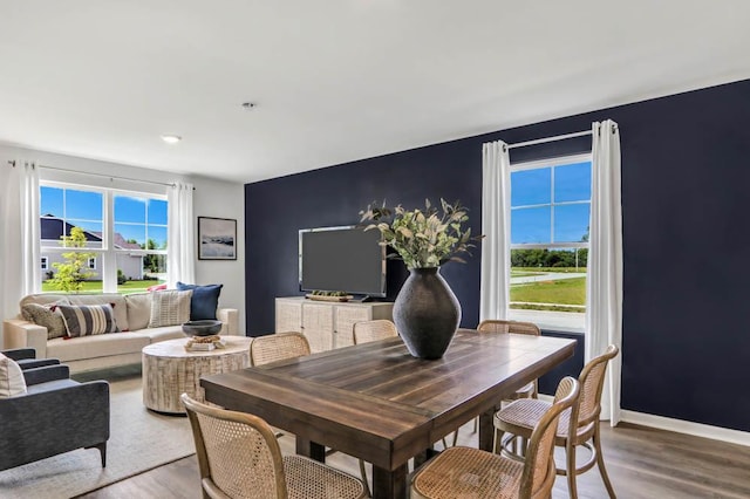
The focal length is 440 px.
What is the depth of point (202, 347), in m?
3.65
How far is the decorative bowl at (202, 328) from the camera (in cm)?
371.9
